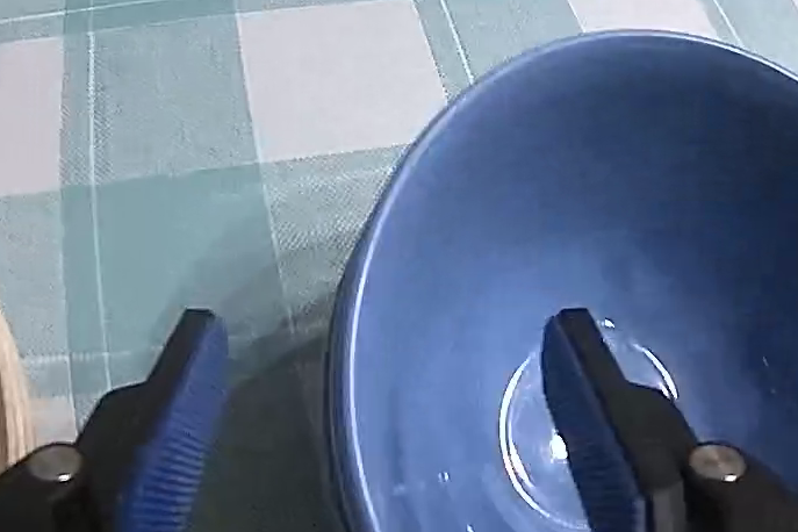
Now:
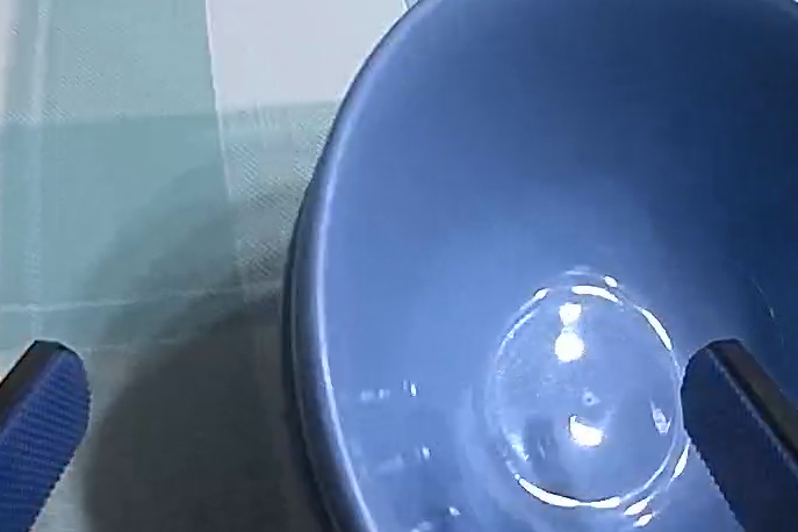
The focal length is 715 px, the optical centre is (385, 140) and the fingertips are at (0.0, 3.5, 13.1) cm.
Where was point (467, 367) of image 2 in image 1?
[488, 404]
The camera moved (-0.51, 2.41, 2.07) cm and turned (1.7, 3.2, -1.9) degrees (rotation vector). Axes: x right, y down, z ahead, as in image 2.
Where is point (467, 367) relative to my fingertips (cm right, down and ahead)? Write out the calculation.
In image 1: (488, 404)
Lens distortion: too large to triangulate
Depth ≈ 15.5 cm
Right of the camera ≈ 1.9 cm
Down from the camera ≈ 5.1 cm
Offset = (right, down, depth) − fingertips = (1.9, 5.1, 15.5) − (0.0, 3.5, 13.1) = (1.9, 1.6, 2.4) cm
Between the fingers? no
